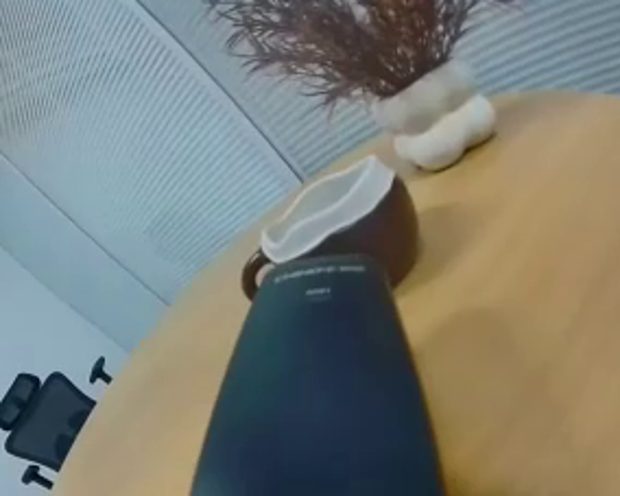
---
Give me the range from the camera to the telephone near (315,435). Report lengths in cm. 6.7 centimetres.
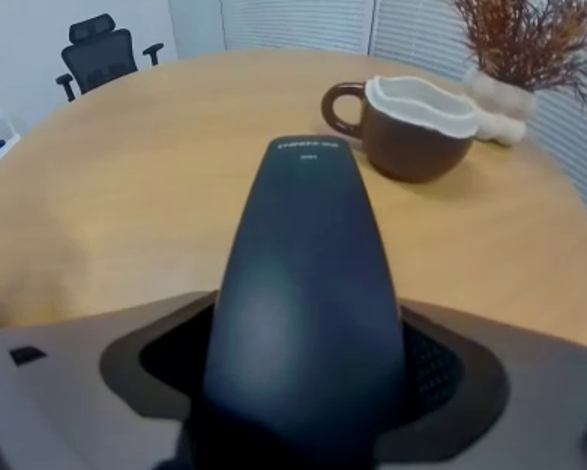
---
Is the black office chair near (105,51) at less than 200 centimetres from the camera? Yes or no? Yes.
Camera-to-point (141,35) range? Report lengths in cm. 126.7 centimetres.
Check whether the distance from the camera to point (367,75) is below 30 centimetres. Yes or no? No.
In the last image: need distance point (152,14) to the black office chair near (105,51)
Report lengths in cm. 78.2 centimetres.
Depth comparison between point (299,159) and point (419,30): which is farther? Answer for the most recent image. Point (419,30).
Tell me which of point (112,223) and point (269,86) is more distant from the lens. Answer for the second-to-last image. Point (112,223).
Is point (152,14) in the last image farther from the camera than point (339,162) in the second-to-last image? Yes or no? Yes.
